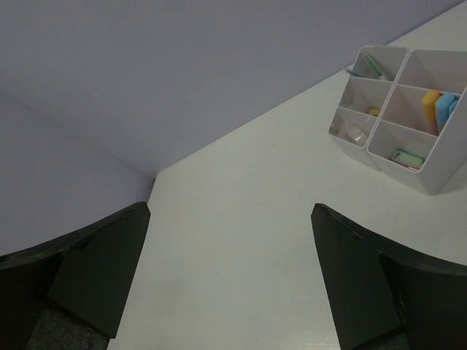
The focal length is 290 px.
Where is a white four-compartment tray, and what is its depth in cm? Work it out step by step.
Pixel: (417, 72)
Opposite edges: (395, 179), (404, 47)
Span in the image = sqrt((404 - 395)^2 + (179 - 47)^2) = 132 px
True span ≈ 19.8 cm
Depth = focal length * true span / span in the image = 290 * 19.8 / 132 = 43.5 cm
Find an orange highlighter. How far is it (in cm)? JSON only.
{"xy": [430, 98], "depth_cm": 36.0}
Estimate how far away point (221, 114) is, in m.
0.865
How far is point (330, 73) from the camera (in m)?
0.720
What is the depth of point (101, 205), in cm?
98.2
